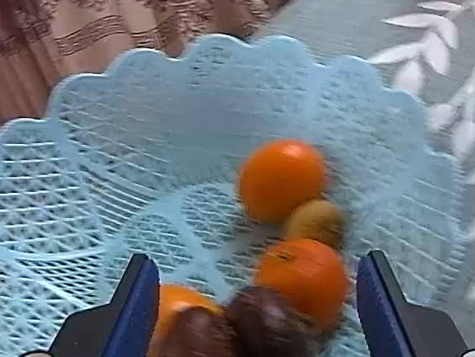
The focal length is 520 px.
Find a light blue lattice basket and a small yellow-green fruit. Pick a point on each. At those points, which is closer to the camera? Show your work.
Light blue lattice basket: at (179, 83), depth ≈ 28.3 cm
Small yellow-green fruit: at (314, 221), depth ≈ 21.4 cm
Compare the depths: 21.4 < 28.3
Closer to the camera: small yellow-green fruit
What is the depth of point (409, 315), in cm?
8.8
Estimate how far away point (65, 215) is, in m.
0.25
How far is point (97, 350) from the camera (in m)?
0.08
